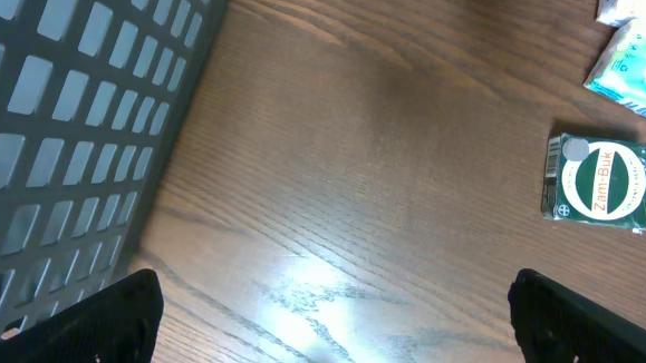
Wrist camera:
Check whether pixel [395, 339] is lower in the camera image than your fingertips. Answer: Yes.
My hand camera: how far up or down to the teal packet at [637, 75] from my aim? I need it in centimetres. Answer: Jog 1.7 centimeters up.
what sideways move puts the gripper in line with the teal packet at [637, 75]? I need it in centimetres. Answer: For the teal packet at [637, 75]: 21.7 centimeters right.
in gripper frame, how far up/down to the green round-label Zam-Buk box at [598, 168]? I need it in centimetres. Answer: You'd move 4.4 centimeters down.
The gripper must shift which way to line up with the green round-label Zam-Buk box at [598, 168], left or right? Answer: Right.
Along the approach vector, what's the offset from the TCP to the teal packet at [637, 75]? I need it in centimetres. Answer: 18.5 centimeters in the pointing direction.
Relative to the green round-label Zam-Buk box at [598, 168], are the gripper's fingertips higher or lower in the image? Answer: In the image, the gripper's fingertips appear lower than the green round-label Zam-Buk box at [598, 168].
